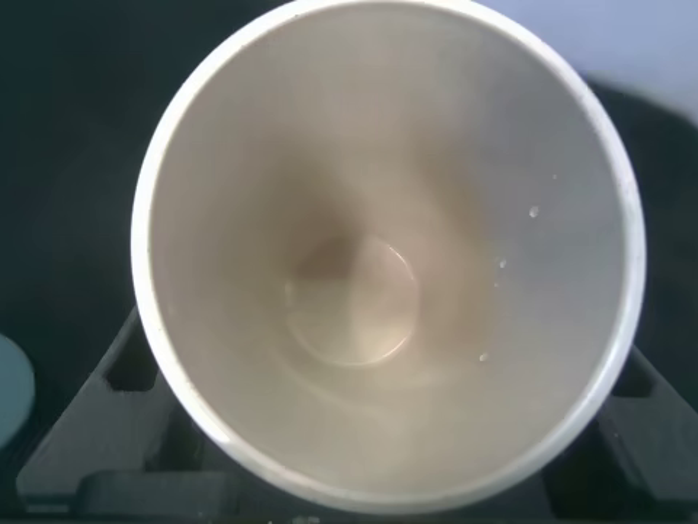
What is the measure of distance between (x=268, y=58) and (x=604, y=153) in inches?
2.19

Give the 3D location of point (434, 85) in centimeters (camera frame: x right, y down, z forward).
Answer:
(1.6, -3.4, 9.1)

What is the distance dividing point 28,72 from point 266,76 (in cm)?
30.4

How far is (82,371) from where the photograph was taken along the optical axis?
260 mm

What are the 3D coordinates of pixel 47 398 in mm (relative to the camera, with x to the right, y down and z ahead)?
(-167, 75, 251)

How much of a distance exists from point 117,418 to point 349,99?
7.2cm

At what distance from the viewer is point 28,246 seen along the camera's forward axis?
27.0cm

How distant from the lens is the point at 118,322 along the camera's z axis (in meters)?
0.27

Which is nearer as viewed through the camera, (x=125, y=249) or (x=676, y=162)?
(x=125, y=249)

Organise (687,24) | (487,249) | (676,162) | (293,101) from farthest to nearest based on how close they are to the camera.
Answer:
(676,162) → (687,24) → (487,249) → (293,101)

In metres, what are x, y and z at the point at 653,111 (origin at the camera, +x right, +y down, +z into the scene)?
(0.270, -0.133, 0.429)

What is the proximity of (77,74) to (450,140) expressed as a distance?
0.989ft

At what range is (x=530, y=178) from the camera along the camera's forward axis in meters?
0.09

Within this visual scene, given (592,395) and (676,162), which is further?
(676,162)

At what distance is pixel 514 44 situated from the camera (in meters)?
0.07

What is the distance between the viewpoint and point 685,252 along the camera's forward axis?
1.295ft

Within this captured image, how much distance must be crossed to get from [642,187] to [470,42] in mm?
395

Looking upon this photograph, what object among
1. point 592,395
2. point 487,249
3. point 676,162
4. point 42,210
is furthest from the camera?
point 676,162

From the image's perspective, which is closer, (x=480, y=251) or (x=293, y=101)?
(x=293, y=101)

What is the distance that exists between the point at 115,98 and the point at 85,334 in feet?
0.51

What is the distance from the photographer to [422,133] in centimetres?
10.5

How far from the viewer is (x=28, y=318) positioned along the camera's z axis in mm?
259

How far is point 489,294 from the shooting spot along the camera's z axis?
0.11 metres
